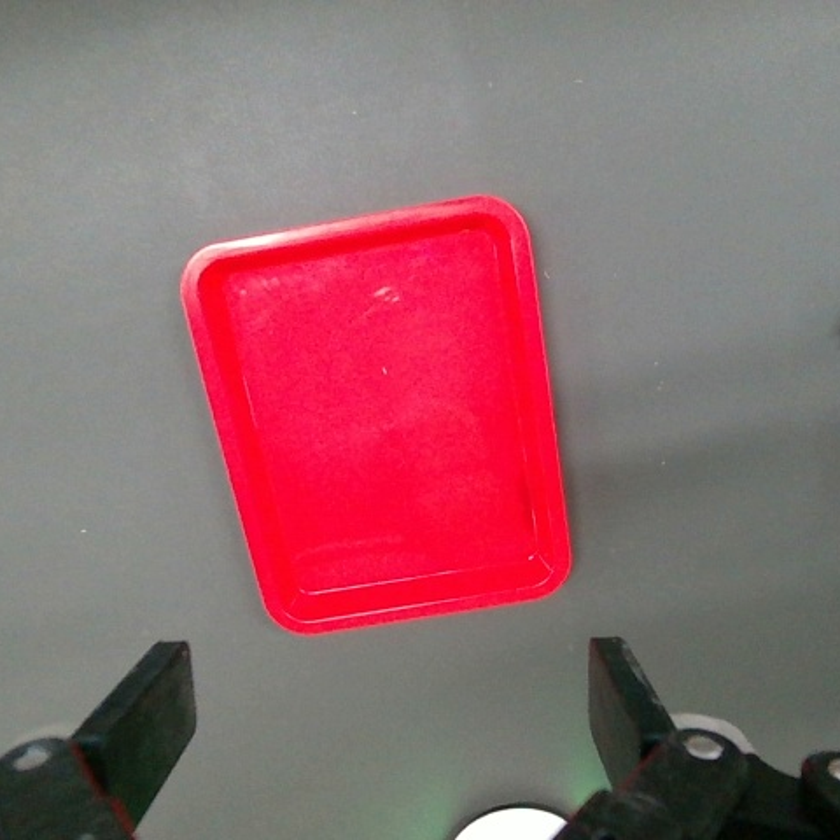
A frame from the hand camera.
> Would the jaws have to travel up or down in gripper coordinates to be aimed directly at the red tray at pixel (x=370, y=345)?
up
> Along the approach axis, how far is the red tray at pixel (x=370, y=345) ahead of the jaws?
about 0.392 m
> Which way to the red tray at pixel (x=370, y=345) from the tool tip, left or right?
left
